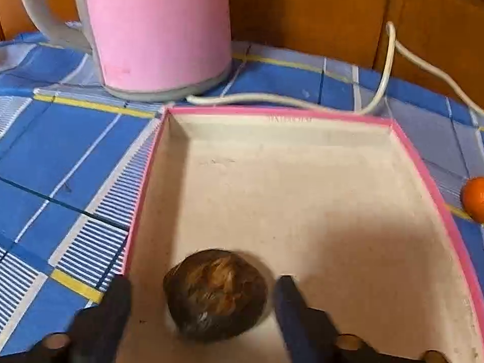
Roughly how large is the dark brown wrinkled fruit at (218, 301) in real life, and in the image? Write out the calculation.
True span ≈ 4.3 cm
Edges: (206, 249), (228, 339)
Span in the image = √((228 − 206)² + (339 − 249)²) = 93 px
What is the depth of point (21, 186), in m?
0.222
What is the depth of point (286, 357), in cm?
13.2
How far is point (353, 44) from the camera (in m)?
0.339
